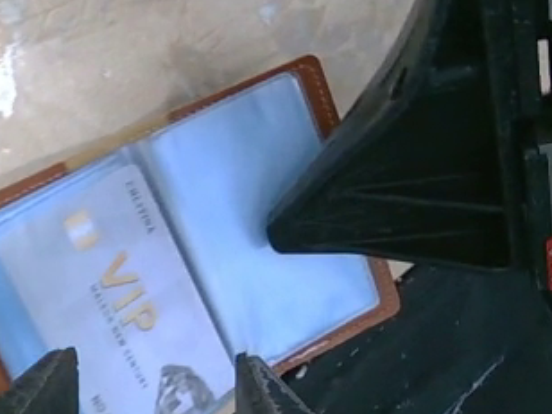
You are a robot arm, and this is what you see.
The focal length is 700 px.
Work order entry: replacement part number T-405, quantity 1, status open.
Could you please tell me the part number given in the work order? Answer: The part number is T-405.
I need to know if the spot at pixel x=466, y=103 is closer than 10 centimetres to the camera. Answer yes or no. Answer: No
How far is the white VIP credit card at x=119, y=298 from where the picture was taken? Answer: About 21.7 centimetres from the camera.
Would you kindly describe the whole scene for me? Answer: An open brown holder with stitched edges lies on a worn, light-coloured surface, with a pale card bearing gold lettering in its left sleeve. A large black pointed part reaches in from the right, and dark tips show along the bottom edge. The lower right of the view is dark with a few pale marks.
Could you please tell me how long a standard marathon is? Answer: A standard marathon is 42.195 kilometres long, or about 26.2 miles.
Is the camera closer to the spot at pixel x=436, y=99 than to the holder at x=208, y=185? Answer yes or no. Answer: Yes
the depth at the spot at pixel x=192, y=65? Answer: The spot at pixel x=192, y=65 sits about 24.9 centimetres away.
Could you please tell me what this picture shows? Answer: It shows an open brown card holder with clear bluish sleeves, one of them containing a pale VIP card, with black gripper-like parts around it.
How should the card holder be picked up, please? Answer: Gently, by its stitched edge.
